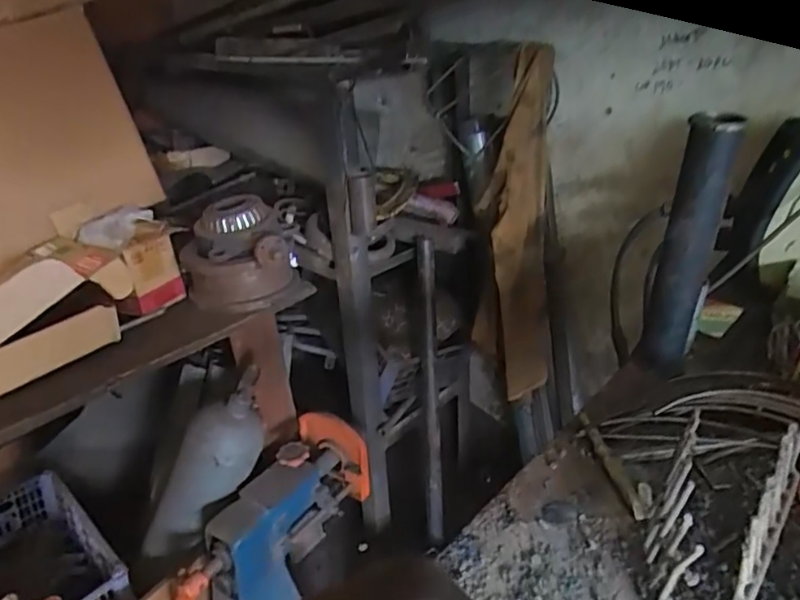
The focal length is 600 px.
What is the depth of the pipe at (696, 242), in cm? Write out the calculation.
Opposite edges: (719, 113), (658, 372)
Actual size: about 28.9 cm
Size in the image = sqrt((719 - 658)^2 + (372 - 113)^2) = 266 px
Depth = focal length * actual size / size in the image = 600 * 28.9 / 266 = 65.2 cm
